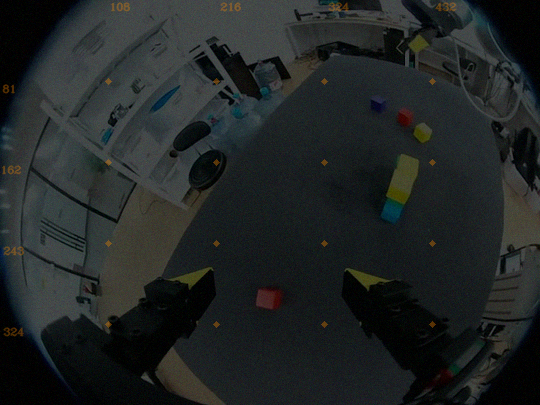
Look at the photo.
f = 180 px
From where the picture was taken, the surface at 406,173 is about 19cm away.
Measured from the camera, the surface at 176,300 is 6cm away.
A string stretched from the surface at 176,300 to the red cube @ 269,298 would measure 21cm.
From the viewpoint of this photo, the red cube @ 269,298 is 25cm away.
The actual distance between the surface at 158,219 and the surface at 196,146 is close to 113cm.
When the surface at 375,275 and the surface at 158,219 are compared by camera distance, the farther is the surface at 158,219.
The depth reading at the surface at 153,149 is 108cm.
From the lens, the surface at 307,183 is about 34cm away.
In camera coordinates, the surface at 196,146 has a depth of 116cm.
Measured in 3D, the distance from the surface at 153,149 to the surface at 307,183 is 132cm.
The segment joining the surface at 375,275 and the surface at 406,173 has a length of 16cm.
